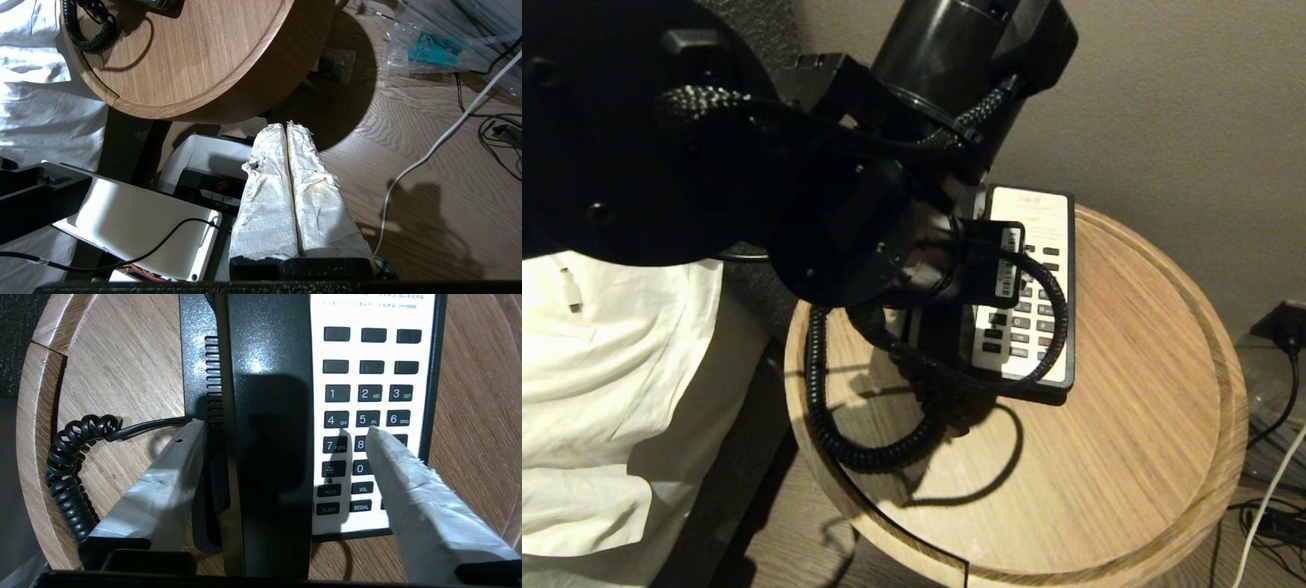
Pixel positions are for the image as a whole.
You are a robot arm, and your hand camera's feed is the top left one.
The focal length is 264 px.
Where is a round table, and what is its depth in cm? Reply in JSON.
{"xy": [196, 61], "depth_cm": 31.6}
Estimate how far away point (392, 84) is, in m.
0.749
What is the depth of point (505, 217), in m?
0.662
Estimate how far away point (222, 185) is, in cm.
69.4
